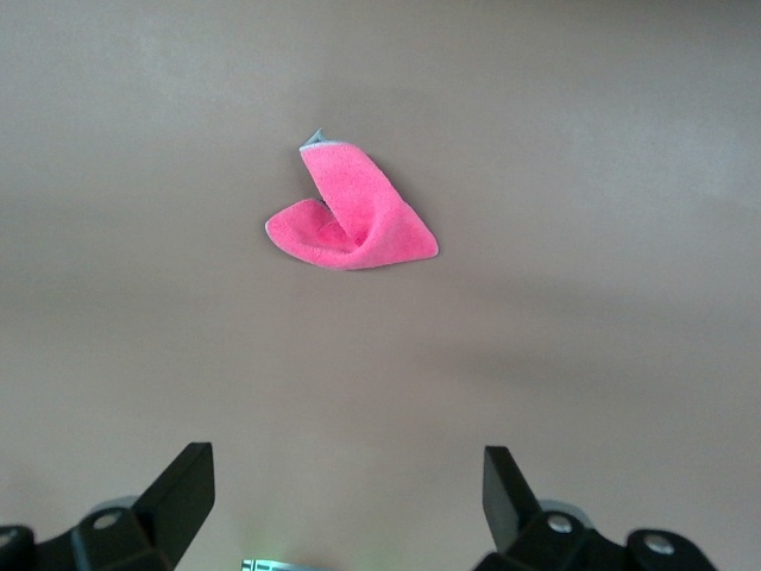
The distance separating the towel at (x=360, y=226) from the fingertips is 0.357 meters.
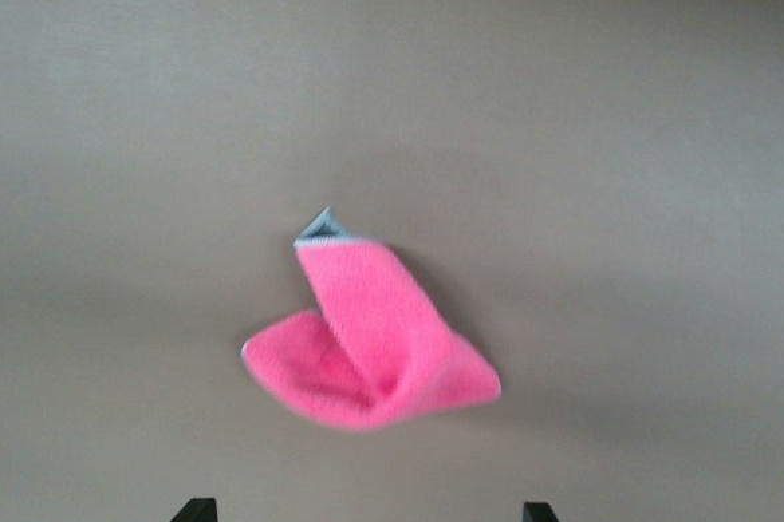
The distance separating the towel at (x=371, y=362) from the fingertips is 0.196 meters.
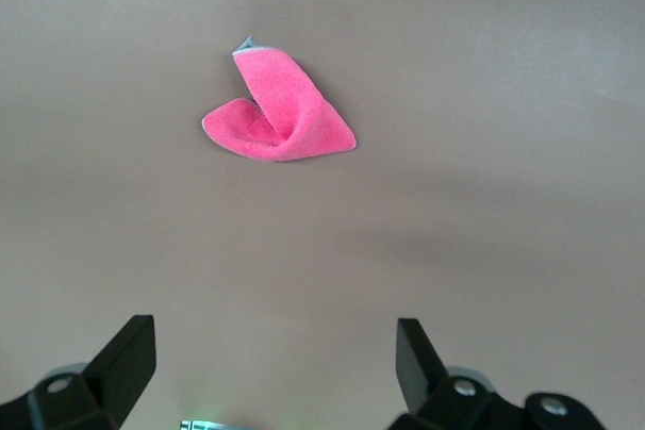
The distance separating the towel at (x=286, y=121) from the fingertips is 0.359 meters.
